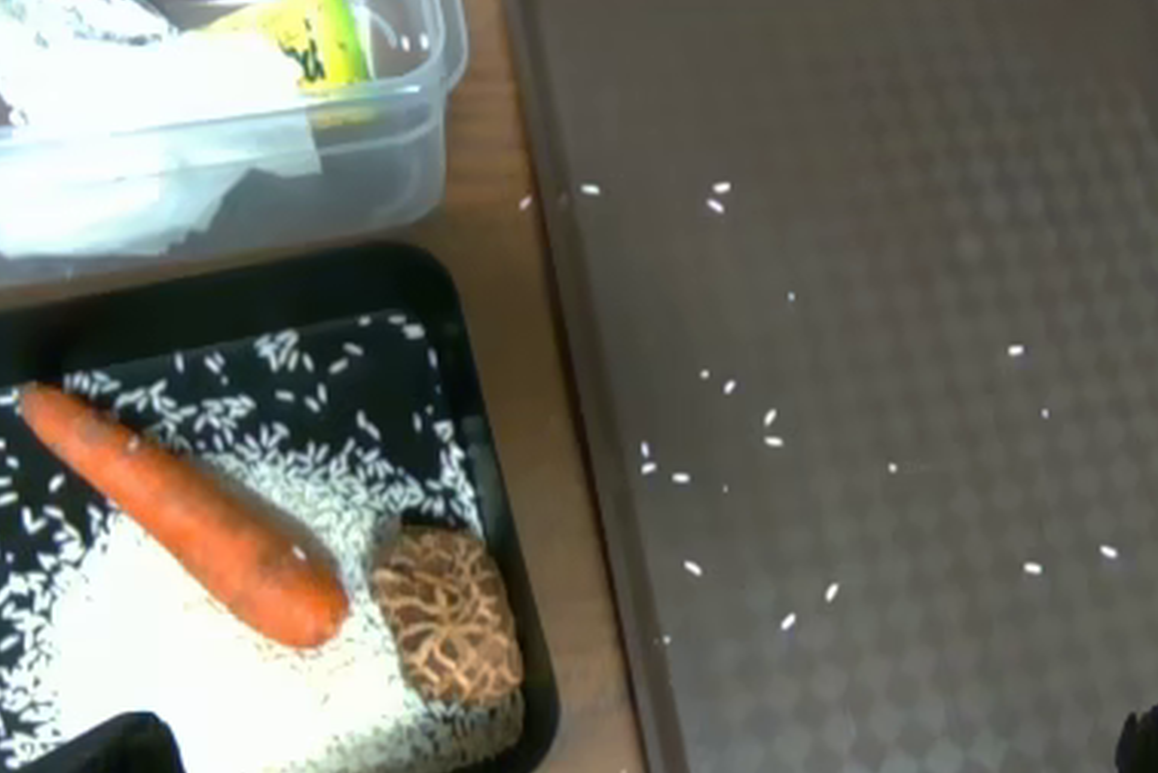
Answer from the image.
On which side should I place a label so it stays clear of the carrot at x=276, y=588, right or left?
A. right
B. left
A

Of the two sideways gaps around the brown plastic serving tray at x=985, y=527, is the gap to the left border the smaller one?
A. no
B. yes
A

Looking at a transparency of this image from its reverse side, is the carrot at x=276, y=588 to the right or left?
A. right
B. left
A

Could the gripper sweep through the whole right half of the photo and hit the part of the brown plastic serving tray at x=985, y=527?
A. yes
B. no
A

